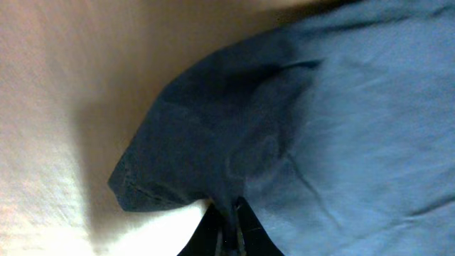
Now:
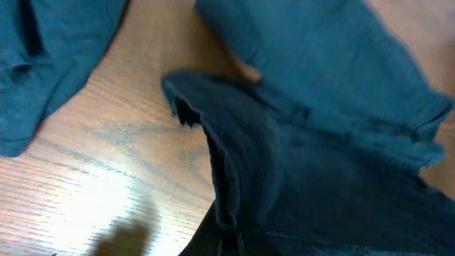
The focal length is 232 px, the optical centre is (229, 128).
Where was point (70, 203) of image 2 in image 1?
out of view
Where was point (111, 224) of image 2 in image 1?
out of view
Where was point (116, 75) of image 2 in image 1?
out of view
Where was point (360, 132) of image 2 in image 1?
out of view
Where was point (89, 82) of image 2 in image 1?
out of view
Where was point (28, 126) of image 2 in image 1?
out of view
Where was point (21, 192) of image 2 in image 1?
out of view
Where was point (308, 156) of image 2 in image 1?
out of view
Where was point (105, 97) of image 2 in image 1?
out of view
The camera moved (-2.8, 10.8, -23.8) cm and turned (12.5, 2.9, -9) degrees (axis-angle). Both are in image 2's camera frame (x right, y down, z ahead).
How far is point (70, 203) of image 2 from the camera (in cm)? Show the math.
In image 1: out of view, so can't triangulate
Depth by eye: about 26.7 cm
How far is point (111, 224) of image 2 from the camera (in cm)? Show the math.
In image 1: out of view, so can't triangulate
Depth by eye: about 28.0 cm
